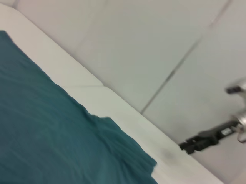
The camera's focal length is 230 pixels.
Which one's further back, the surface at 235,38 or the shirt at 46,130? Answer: That would be the surface at 235,38.
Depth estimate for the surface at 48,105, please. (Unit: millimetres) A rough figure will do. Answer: 525 millimeters, roughly.
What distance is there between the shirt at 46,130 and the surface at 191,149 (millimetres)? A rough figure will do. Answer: approx 343 millimeters
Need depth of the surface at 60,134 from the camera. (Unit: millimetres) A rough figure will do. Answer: Close to 457 millimeters.
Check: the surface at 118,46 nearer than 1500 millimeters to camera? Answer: yes
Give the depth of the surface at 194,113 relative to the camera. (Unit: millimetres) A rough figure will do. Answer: Close to 804 millimeters.
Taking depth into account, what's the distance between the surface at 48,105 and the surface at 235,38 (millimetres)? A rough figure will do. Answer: Estimated: 593 millimeters.
